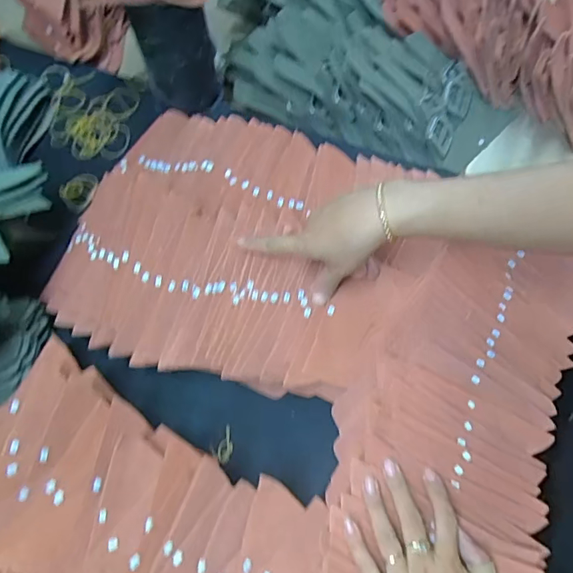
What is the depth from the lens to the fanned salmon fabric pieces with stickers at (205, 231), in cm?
51.6
